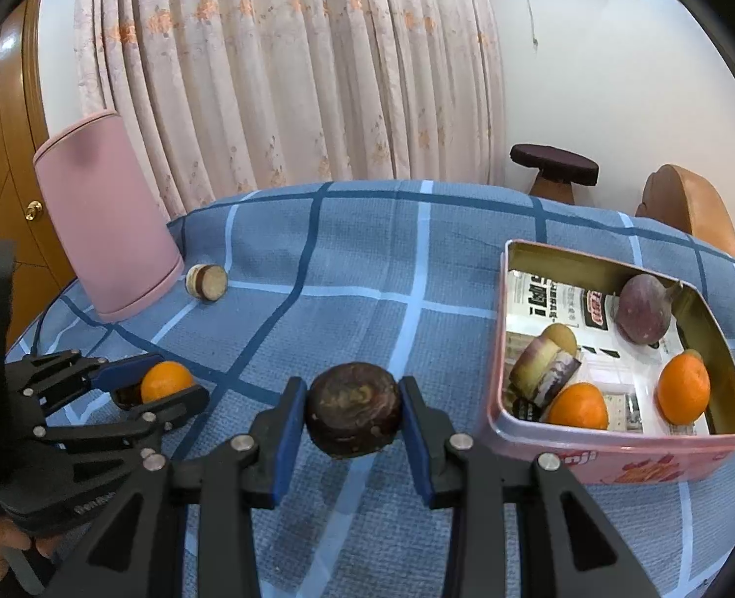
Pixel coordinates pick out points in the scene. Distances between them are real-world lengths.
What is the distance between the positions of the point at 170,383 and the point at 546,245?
271mm

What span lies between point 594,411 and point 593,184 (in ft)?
6.531

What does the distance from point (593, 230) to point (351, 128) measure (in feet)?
3.906

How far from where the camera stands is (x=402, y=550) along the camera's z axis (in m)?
0.096

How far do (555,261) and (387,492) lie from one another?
0.637ft

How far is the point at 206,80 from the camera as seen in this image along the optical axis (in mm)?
661

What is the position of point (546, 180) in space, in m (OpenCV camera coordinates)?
(1.151, -0.757, 1.564)

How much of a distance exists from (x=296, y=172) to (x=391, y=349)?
106.7 cm

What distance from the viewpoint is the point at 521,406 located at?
0.480ft

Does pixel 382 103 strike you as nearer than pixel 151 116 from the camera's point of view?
No

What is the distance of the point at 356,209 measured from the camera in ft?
0.887

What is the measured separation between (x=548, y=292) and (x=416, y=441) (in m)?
0.188

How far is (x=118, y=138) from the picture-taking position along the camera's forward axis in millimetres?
200

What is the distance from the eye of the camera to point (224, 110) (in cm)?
73.5

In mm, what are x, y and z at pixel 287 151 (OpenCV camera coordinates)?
(-295, -563, 1018)

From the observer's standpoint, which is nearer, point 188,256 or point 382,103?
point 188,256

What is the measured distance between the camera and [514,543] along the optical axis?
3.39 inches

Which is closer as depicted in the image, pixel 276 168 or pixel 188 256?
pixel 188 256

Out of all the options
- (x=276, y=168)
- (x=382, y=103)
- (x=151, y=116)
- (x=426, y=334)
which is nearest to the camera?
(x=426, y=334)

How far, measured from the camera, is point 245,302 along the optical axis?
255mm

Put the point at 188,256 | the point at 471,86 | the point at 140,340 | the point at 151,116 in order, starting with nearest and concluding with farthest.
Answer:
the point at 140,340 → the point at 188,256 → the point at 151,116 → the point at 471,86

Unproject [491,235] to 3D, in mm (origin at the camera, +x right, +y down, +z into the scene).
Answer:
(105, -54, 235)

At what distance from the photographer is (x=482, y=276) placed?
237 millimetres
